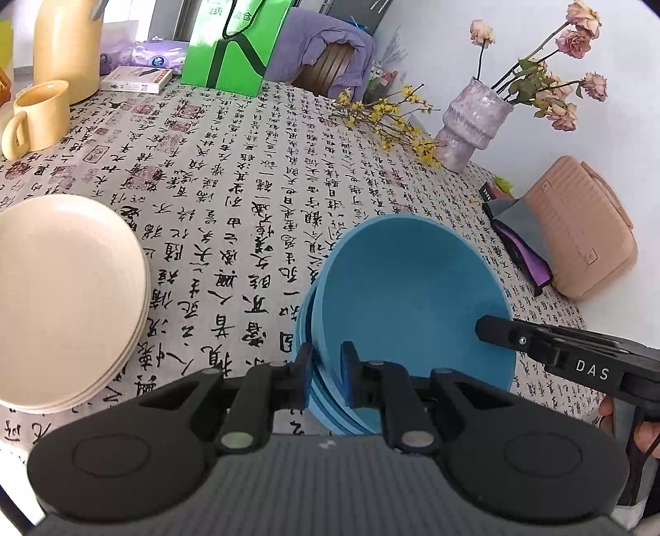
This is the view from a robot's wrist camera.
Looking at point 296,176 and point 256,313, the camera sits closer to point 256,313.
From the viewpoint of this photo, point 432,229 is twenty centimetres away.
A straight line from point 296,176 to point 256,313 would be twenty-three centimetres long.
